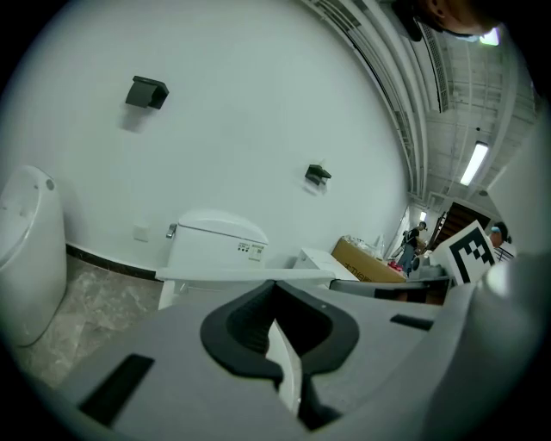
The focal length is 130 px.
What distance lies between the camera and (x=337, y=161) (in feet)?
3.366

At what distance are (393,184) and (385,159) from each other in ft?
2.733

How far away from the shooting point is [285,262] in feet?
3.724

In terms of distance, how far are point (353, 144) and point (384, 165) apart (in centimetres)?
98.1

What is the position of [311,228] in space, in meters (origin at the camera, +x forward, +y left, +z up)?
(1.145, -0.338, -0.105)

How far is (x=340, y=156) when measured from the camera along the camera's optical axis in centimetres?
102.1

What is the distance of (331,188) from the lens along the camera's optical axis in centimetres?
109.6

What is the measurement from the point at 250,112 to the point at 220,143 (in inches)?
9.63

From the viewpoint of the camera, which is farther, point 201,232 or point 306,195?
point 306,195

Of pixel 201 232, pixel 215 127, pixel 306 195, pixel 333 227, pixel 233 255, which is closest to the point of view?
pixel 201 232

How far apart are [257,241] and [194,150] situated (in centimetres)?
55.5

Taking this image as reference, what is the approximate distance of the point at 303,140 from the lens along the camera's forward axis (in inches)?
32.04

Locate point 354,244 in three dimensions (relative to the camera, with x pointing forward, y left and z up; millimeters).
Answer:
(1390, -959, -324)

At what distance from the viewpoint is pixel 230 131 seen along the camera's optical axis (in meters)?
0.601

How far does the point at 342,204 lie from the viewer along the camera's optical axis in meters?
1.251

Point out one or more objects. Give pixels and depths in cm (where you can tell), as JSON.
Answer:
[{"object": "lid", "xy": [241, 274]}, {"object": "tank", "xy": [215, 243], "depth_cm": 45.6}]

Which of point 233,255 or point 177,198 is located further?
point 177,198

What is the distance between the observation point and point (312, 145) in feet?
2.816
